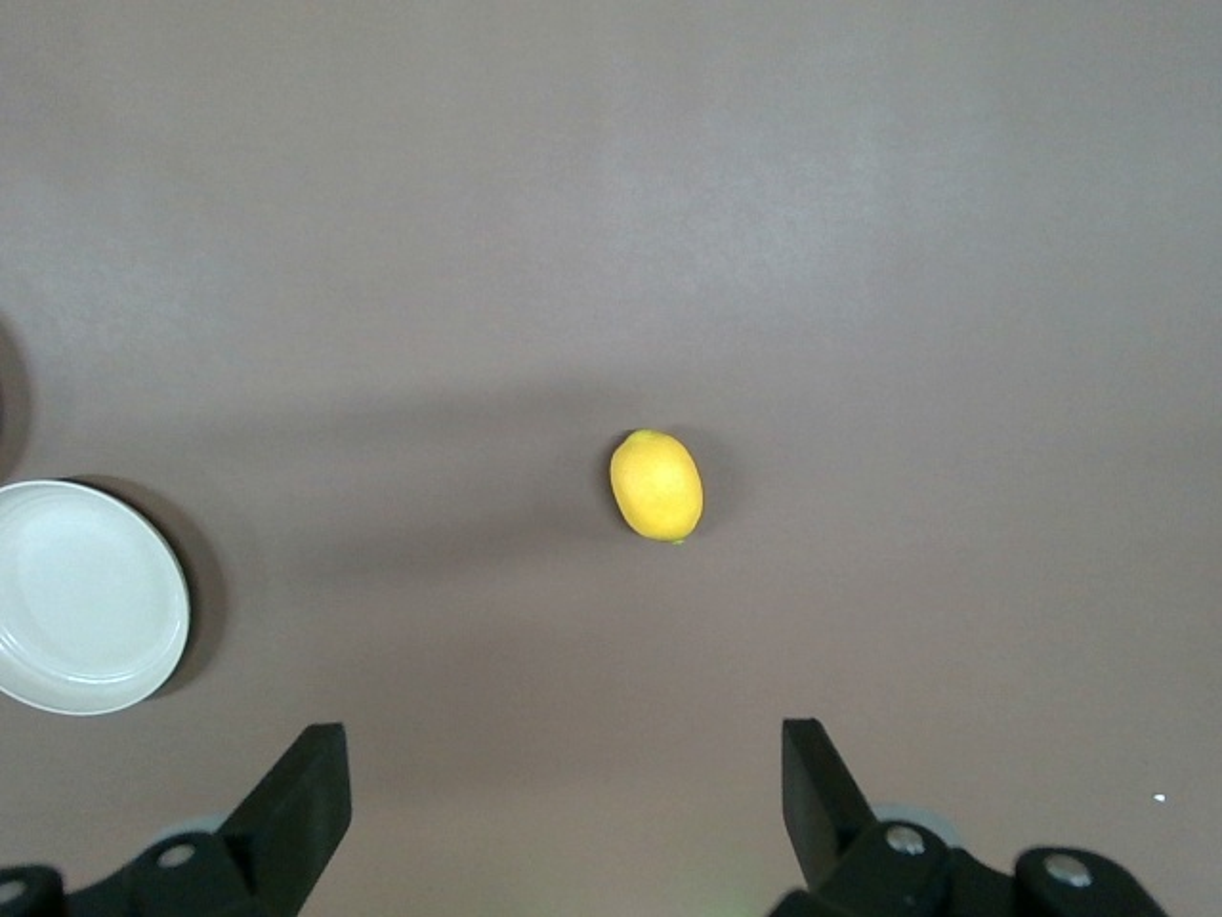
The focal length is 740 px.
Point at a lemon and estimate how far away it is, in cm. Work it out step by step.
Pixel: (655, 478)
Opposite edges: (655, 430), (655, 539)
Size in the image = 539 - 430 = 109 px
Real size ~ 7.9 cm
Distance = focal length * real size / size in the image = 740 * 7.9 / 109 = 53.6 cm
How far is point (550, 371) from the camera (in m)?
0.562
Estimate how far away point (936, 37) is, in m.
0.504
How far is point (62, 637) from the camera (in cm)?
61.4
